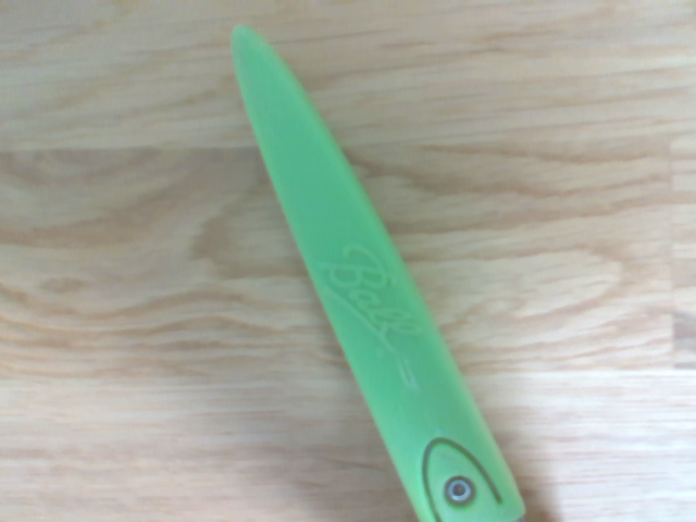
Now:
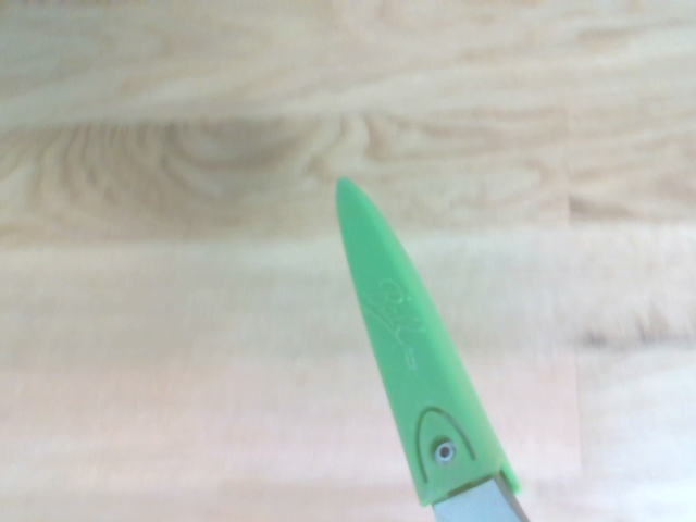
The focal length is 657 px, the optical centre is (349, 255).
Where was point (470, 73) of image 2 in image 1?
[498, 77]
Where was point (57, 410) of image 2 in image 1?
out of view
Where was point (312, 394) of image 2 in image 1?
out of view
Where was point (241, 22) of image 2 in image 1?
out of view
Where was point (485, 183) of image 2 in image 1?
[519, 281]
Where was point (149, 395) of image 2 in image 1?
out of view
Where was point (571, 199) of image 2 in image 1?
[677, 318]
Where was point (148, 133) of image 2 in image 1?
out of view
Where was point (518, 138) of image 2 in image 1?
[582, 201]
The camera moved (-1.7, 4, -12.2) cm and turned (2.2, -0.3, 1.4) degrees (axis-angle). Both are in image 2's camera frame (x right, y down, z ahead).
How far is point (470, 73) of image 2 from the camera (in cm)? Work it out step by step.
Same point in image 1: (498, 77)
Lens distortion: small
Corrected for the turn = (498, 77) rotated by (-2.2, 0.3, -1.4) degrees = (496, 100)
Disparity in y = 100 - 73 = 27 px
Pixels from centre = 100 - 255 = -155 px
Depth = (focal length · move down - pixels from centre · move ahead) / disparity = (657 · 4 - (-155) · (-12.2)) / 27 = (2628 - 1891) / 27 = 737 / 27 = 27.3 cm
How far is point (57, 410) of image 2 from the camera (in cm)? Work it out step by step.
Same point in image 1: out of view, so can't triangulate
Estimated depth ≈ 26.9 cm
